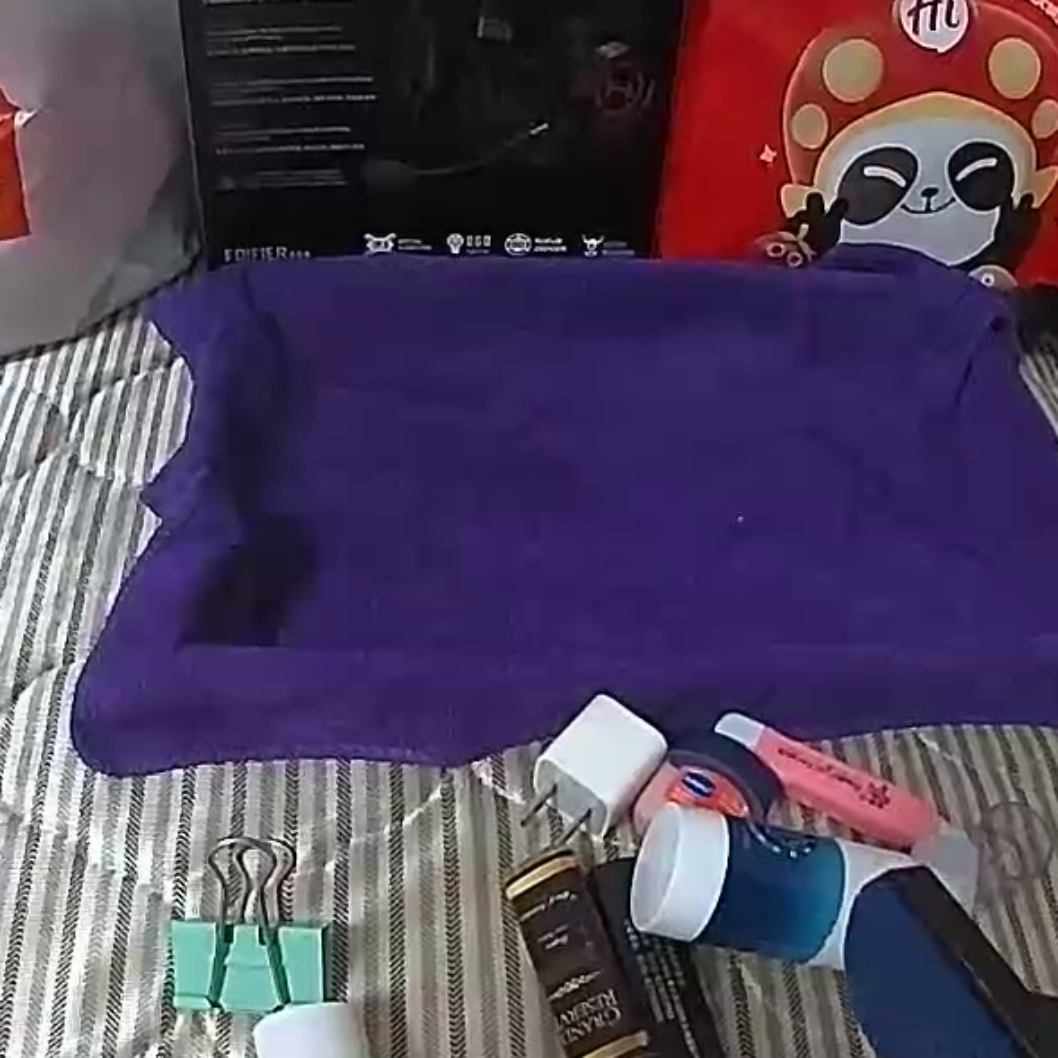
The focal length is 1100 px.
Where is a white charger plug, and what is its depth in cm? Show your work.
Location: (599, 751)
Edge pixels: (561, 807), (642, 718)
Size in pixels = √((642 - 561)² + (807 - 718)²) = 120 px
Physical size ≈ 3.5 cm
Distance = focal length · physical size / size in pixels = 1100 · 3.5 / 120 = 32.1 cm
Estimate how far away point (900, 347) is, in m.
0.442
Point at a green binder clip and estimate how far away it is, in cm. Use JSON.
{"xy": [243, 951], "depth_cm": 28.5}
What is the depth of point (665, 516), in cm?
39.6
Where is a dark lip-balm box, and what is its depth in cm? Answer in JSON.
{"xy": [611, 999], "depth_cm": 26.6}
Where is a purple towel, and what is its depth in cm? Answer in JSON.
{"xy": [622, 498], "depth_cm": 40.2}
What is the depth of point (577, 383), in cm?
44.6
